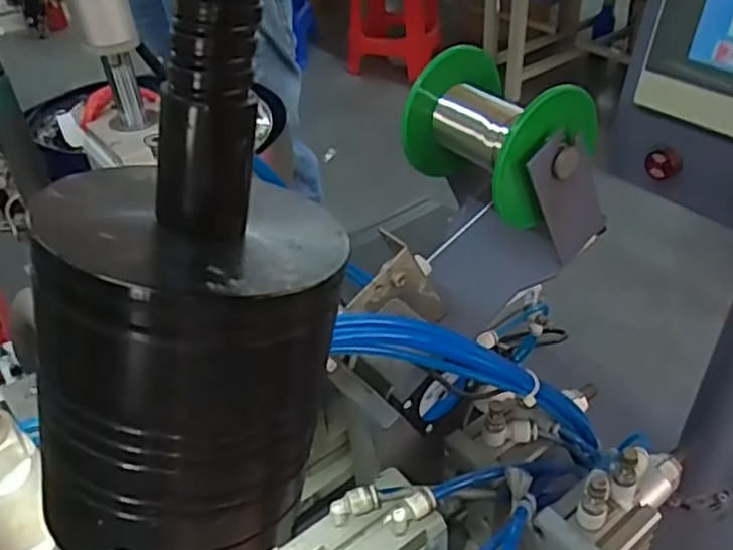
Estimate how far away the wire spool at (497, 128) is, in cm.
33.8
